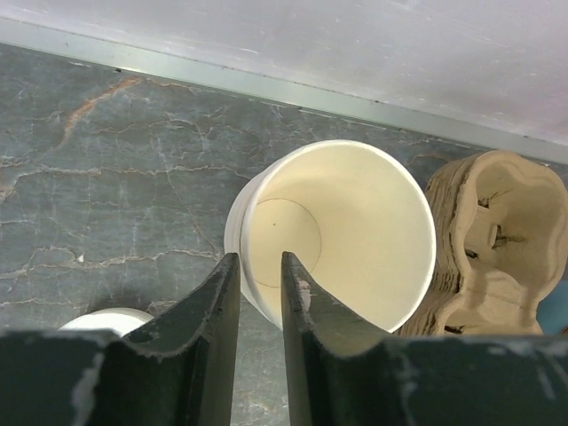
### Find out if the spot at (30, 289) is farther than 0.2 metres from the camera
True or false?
true

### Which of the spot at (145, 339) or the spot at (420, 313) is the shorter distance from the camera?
the spot at (145, 339)

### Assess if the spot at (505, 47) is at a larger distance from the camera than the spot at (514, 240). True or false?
false

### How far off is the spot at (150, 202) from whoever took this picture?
0.299 metres

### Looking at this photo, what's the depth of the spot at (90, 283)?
0.281 metres

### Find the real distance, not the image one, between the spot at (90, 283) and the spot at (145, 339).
0.243 metres

